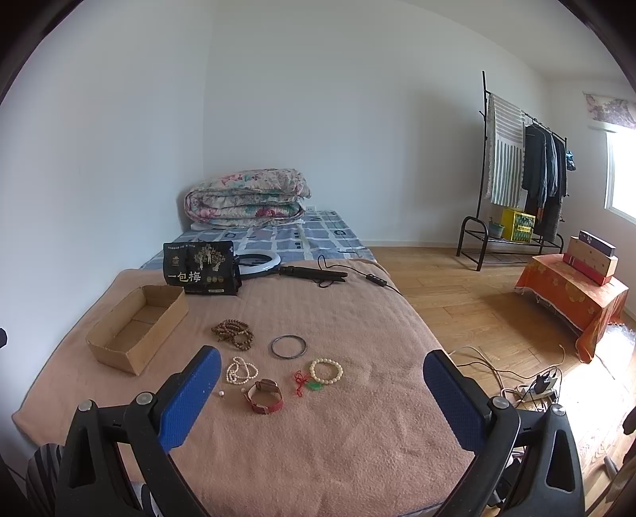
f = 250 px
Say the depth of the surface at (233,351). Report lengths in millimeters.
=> 455 mm
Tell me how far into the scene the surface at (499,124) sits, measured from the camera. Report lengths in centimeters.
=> 126.2 cm
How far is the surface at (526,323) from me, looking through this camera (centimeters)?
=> 100.5 cm
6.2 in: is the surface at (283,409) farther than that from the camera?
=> yep
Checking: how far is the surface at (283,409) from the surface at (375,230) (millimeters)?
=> 1845 mm
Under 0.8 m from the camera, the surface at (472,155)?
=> nope
